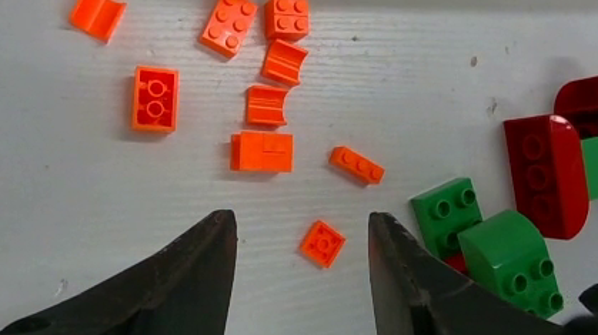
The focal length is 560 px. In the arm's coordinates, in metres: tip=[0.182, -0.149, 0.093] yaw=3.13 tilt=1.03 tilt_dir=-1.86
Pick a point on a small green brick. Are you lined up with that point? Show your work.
Small green brick: at (447, 210)
Spot straight below the gripper: (226, 216)
Offset right in the image ≈ 0.105 m
Offset up in the image ≈ 0.001 m
Image right, in the arm's axes = (cos(yaw), sin(yaw)) = (cos(3.13), sin(3.13)) = (-1.000, 0.012)
Image up, in the arm's axes = (-sin(yaw), cos(yaw)) = (-0.012, -1.000)
Move = offset right × image right + offset up × image up = 0.105 × (-1.000, 0.012) + 0.001 × (-0.012, -1.000) = (-0.105, 0.000) m
Target = tip + move = (0.182, -0.149) + (-0.105, 0.000) = (0.077, -0.149) m
Distance to move = √((-0.105)² + 0.000²) = 0.105 m
Lined up (within 0.02 m)? 0.105 ≥ 0.02, so no
